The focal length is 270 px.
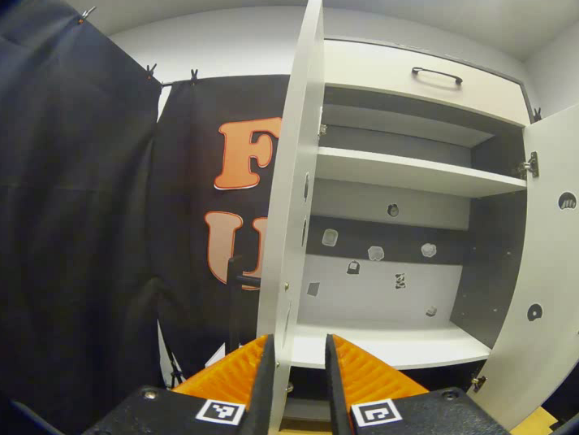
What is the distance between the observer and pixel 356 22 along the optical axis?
98.1 cm

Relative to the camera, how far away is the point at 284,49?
3.304 ft

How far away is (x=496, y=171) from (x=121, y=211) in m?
1.241

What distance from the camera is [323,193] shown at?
2.264 ft

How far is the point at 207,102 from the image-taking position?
996 mm

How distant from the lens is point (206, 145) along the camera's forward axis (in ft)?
3.230

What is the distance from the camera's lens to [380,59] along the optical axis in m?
0.421

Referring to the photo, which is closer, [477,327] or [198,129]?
[477,327]

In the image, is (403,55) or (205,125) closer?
(403,55)

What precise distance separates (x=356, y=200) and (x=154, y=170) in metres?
0.829

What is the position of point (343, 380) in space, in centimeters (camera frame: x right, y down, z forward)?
(2.1, 7.5, 8.4)

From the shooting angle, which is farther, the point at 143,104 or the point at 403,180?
the point at 143,104

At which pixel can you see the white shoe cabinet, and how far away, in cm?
[412,171], 45.4 cm

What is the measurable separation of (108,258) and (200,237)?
0.390 m

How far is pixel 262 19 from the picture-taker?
3.411ft

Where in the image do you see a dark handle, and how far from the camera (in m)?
(437, 76), 0.405 m

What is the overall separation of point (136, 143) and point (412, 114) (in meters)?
0.986

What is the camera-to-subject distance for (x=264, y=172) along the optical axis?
0.965 meters

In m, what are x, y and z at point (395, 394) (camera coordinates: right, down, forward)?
(0.038, 0.076, 0.070)
